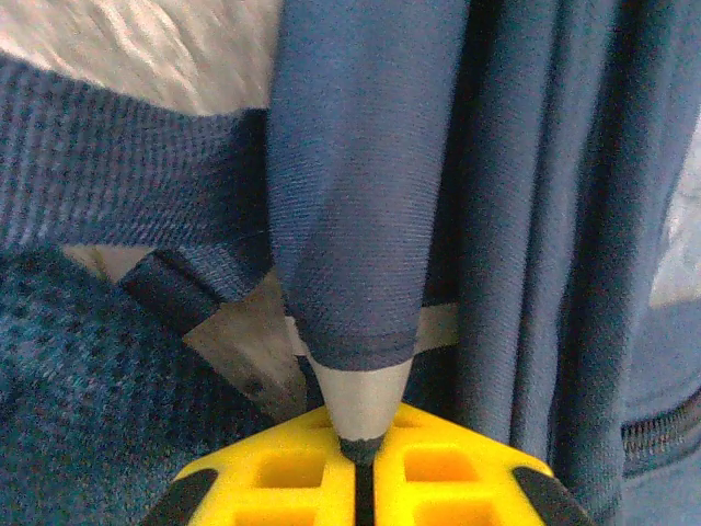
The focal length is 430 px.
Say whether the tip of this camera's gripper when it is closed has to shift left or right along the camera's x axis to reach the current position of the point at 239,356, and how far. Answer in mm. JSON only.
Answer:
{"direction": "left", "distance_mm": 31}

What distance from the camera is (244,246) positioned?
8.7 cm

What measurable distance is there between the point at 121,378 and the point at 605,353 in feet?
0.392

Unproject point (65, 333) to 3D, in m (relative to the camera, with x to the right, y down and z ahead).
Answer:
(-0.060, 0.014, 0.087)

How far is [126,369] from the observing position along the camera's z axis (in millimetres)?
93

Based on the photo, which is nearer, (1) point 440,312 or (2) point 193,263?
(2) point 193,263

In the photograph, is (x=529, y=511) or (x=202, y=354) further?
(x=202, y=354)

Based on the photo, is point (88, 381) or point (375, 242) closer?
point (375, 242)

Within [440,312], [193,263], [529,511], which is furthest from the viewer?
[440,312]

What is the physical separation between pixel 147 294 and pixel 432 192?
0.208 ft

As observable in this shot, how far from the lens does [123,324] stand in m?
0.092

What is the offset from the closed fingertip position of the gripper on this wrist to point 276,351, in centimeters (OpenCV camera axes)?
(-2.2, -1.2, 2.0)

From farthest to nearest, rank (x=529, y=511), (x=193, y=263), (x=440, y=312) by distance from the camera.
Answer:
(x=440, y=312)
(x=193, y=263)
(x=529, y=511)

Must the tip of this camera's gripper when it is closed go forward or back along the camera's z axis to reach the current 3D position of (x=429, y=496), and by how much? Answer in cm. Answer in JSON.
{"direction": "back", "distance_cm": 3.5}

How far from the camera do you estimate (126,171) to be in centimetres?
6.6

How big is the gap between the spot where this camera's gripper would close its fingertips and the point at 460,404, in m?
0.027

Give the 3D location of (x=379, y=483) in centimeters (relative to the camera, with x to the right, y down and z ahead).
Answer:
(0.3, 3.1, 6.0)

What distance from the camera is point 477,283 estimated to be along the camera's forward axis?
0.099 m

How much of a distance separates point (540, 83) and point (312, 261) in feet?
0.224

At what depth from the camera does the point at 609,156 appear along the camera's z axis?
0.110 m

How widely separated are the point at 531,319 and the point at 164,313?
0.087 m

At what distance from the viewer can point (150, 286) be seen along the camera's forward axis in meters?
0.090

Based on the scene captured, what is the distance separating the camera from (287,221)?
6.6 cm

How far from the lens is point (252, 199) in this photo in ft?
0.277

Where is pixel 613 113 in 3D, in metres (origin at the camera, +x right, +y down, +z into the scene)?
(0.066, -0.038, 0.109)

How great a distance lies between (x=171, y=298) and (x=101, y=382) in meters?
0.023

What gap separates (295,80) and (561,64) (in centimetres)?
6.6
